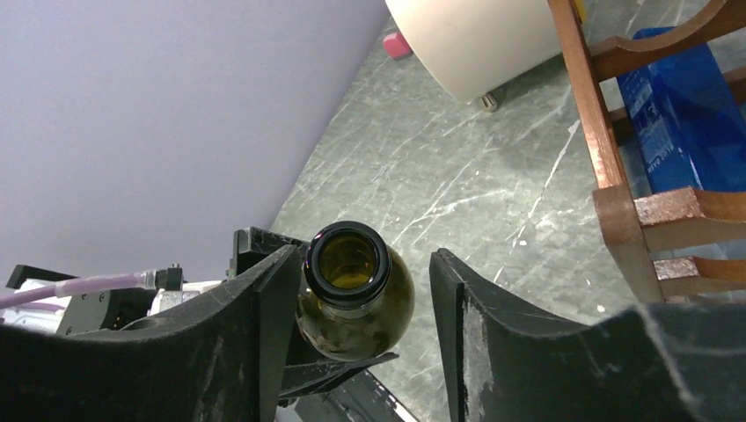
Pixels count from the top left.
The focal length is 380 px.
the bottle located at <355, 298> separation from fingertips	2.1 centimetres
